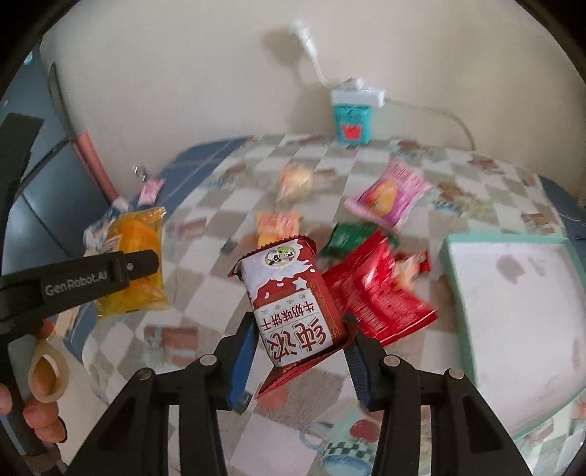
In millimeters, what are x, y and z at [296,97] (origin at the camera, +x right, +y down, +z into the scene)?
(0, -399, 460)

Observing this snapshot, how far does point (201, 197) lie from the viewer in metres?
0.412

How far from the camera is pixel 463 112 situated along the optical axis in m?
0.323

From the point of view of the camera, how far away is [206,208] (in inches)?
15.00

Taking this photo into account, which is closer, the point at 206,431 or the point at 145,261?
the point at 206,431

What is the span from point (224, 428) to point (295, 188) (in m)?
0.303

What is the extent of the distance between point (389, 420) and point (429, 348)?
6.53 inches

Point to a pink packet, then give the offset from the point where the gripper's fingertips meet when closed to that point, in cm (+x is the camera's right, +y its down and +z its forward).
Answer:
(390, 194), offset (9.6, -10.2, 8.3)

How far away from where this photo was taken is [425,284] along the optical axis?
0.216 metres

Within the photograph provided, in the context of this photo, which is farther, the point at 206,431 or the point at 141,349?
the point at 141,349

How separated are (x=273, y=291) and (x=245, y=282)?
1.6 centimetres

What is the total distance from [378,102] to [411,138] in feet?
0.457

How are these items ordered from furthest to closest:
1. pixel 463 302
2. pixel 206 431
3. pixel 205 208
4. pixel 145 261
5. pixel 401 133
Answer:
pixel 401 133
pixel 205 208
pixel 463 302
pixel 145 261
pixel 206 431

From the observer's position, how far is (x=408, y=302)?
0.509ft

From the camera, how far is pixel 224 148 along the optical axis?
0.569m

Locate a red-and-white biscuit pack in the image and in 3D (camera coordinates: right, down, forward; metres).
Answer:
(293, 297), at (-0.002, 0.019, 0.108)

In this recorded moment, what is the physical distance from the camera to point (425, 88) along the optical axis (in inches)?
12.81

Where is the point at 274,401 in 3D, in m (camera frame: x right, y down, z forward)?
(-0.020, 0.127, 0.171)

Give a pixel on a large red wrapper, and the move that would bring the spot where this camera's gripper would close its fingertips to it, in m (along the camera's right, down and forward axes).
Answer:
(377, 293), offset (0.060, -0.010, 0.032)

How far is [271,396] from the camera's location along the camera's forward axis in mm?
174

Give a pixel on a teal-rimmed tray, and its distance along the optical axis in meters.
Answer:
[458, 292], 0.174 meters

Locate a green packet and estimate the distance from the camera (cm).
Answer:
[348,238], 24.3 cm
